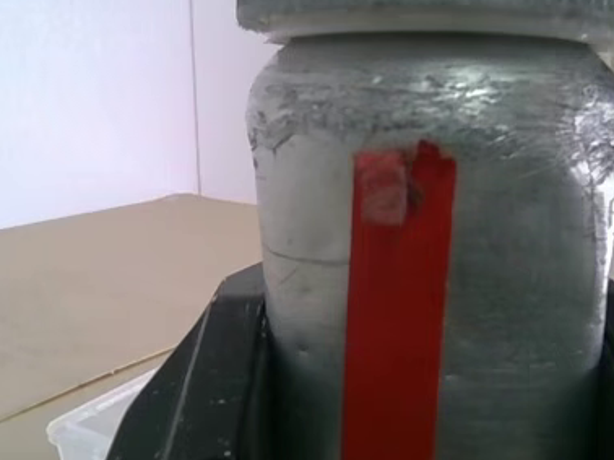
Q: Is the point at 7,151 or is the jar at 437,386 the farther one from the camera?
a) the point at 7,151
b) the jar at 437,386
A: a) the point at 7,151
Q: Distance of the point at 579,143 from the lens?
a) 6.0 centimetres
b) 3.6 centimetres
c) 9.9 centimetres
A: a) 6.0 centimetres
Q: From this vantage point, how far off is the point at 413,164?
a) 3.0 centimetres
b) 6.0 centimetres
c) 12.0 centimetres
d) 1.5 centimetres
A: b) 6.0 centimetres
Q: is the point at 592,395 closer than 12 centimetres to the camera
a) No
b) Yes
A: b) Yes
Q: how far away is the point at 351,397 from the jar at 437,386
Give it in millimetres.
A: 9 millimetres
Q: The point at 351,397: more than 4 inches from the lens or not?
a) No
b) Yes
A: a) No
